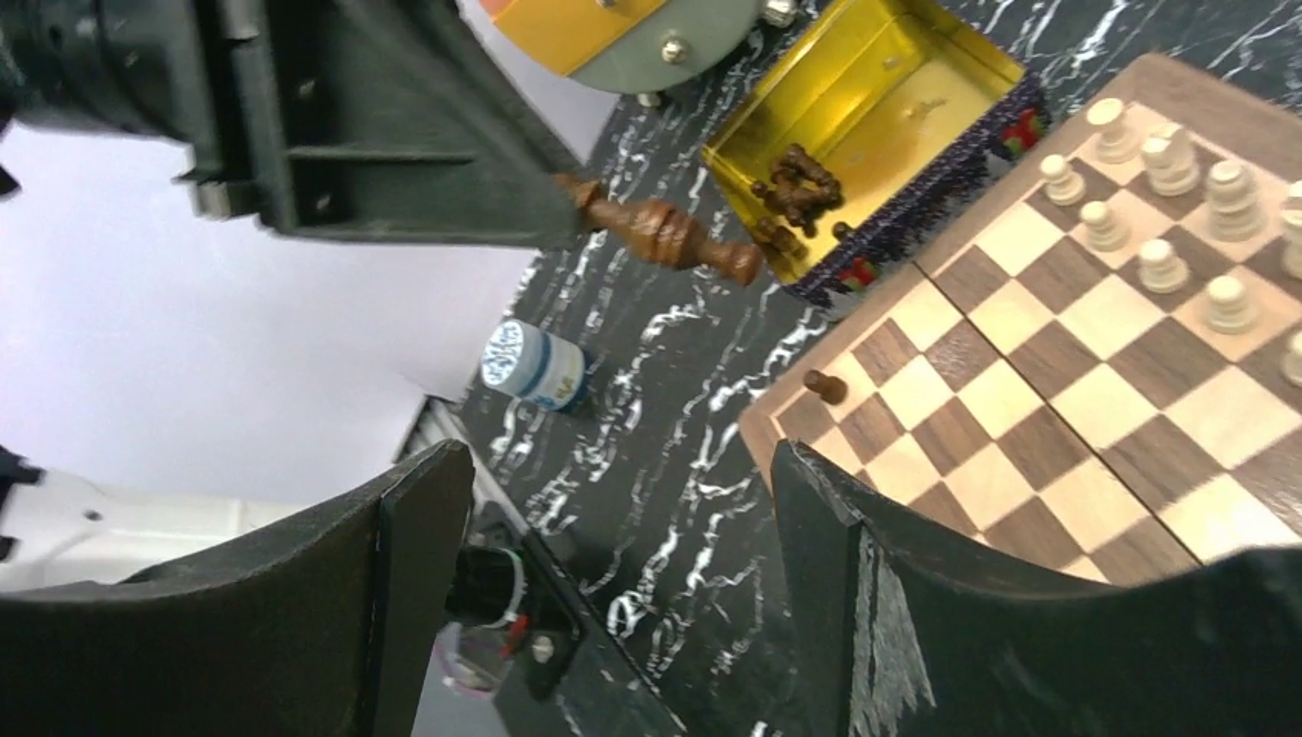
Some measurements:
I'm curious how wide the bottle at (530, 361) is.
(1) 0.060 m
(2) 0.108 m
(1) 0.060 m
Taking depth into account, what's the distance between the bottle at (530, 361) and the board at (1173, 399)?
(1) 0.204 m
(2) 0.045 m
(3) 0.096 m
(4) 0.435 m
(4) 0.435 m
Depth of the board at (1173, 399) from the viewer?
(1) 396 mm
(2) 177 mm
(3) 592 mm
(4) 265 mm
(4) 265 mm
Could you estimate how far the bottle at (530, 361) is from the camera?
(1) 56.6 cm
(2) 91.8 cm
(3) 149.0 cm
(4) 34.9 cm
(1) 56.6 cm
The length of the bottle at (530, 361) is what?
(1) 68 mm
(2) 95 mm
(2) 95 mm
